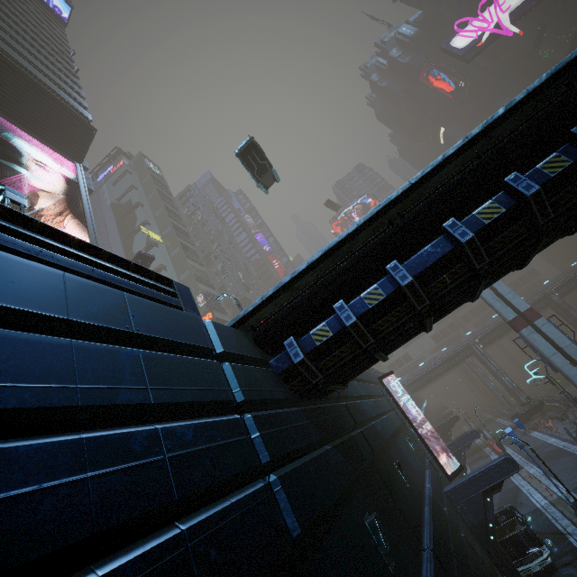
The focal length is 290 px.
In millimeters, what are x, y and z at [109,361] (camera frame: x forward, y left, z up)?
(3006, 1865, -766)

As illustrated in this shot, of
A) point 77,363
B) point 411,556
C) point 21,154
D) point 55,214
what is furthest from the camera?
point 21,154

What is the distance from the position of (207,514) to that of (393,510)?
700cm

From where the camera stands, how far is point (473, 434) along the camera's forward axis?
2406cm

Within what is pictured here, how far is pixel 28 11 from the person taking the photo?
3716 cm

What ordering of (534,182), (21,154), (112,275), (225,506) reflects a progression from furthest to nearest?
(21,154) → (534,182) → (112,275) → (225,506)

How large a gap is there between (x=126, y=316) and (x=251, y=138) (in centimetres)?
1732

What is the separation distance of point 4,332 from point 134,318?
1.44m

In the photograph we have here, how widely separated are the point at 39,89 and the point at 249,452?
120 ft

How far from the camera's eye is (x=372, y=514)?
6.08m

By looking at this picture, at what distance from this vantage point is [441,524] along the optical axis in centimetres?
991

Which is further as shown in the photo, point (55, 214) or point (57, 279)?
point (55, 214)

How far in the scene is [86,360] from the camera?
2797 mm

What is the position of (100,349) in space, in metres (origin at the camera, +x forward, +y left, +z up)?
(3.01, 1.96, -0.64)

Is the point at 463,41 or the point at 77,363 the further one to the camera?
the point at 463,41

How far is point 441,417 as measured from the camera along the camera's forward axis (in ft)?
164

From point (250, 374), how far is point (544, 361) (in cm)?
2727

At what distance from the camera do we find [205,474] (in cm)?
309

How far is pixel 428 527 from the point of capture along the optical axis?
8711mm

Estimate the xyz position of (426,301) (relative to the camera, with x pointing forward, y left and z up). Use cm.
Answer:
(574, -275, -26)

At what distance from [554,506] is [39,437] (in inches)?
1088

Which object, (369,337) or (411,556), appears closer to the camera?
(369,337)

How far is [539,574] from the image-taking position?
13883mm
